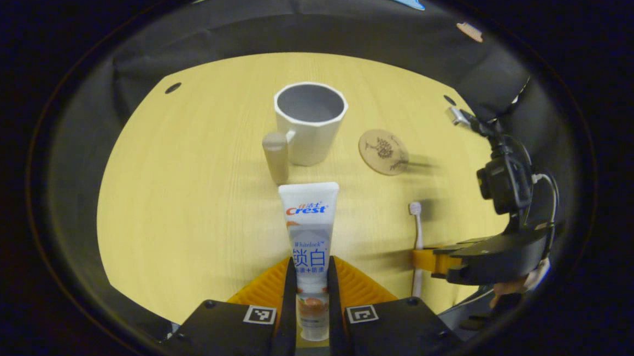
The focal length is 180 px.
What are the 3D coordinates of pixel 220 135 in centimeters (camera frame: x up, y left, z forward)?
(9.0, 17.1, 26.7)

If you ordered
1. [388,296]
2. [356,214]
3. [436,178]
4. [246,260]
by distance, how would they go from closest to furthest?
[388,296], [246,260], [356,214], [436,178]

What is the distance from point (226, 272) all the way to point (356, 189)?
9.26 inches

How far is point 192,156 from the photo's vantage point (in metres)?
0.24

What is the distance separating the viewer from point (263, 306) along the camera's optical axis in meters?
0.07

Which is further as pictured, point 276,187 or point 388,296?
point 276,187

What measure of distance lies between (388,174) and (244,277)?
28.3cm

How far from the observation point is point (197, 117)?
0.28 m

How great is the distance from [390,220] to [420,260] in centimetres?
8.7

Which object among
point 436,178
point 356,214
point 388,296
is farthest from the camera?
point 436,178

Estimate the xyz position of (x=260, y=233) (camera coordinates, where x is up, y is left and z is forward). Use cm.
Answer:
(-8.4, 7.6, 21.2)

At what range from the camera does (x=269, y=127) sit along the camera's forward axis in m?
0.28

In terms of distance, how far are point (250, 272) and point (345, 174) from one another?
21.3 cm

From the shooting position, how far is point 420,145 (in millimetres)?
310

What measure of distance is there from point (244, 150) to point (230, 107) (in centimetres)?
13.8

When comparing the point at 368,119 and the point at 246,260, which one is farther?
the point at 368,119

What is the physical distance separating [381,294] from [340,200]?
17.6 centimetres

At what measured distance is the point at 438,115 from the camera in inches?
14.58

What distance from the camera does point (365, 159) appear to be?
27.4 cm

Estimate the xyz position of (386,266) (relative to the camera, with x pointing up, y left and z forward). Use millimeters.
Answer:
(-148, -104, 211)

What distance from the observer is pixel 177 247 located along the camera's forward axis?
0.593ft

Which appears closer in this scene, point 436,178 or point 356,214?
point 356,214

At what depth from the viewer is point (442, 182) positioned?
11.09 inches
